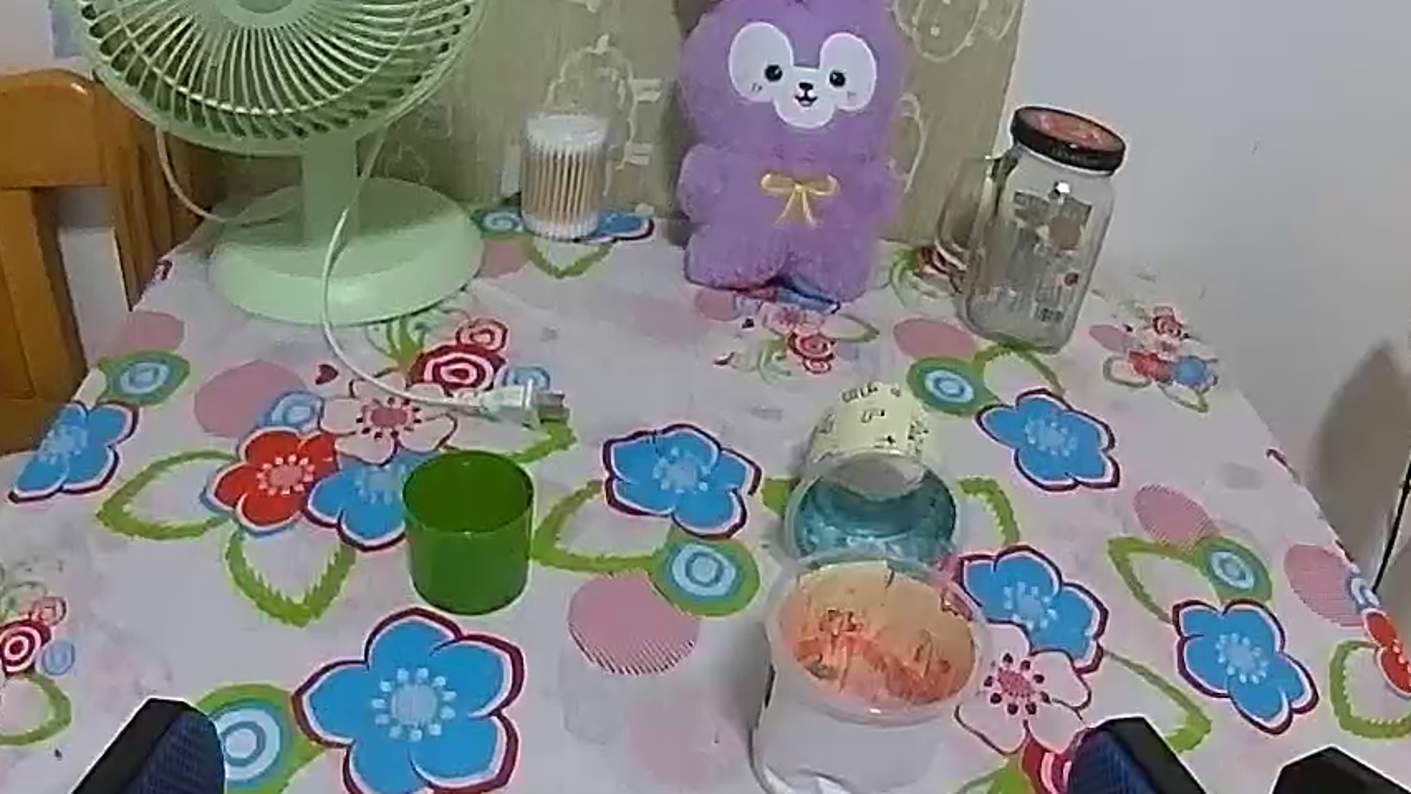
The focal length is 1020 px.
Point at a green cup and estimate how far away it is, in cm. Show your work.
Location: (467, 529)
Edge pixels: (468, 451), (468, 615)
Apparent size = 615 − 451 = 164 px
Physical size ≈ 6.8 cm
Distance from the camera = focal length × physical size ÷ apparent size = 1020 × 6.8 ÷ 164 = 42.3 cm
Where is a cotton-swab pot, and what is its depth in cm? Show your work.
Location: (567, 173)
Edge pixels: (559, 238), (568, 113)
Apparent size = √((568 − 559)² + (238 − 113)²) = 125 px
Physical size ≈ 8.5 cm
Distance from the camera = focal length × physical size ÷ apparent size = 1020 × 8.5 ÷ 125 = 69.4 cm
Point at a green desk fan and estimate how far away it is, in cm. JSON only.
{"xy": [290, 7], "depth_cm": 42.0}
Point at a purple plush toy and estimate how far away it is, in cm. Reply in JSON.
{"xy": [795, 131], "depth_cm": 58.7}
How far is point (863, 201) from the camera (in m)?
0.613
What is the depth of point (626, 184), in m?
0.710
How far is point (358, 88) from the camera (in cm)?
46.7
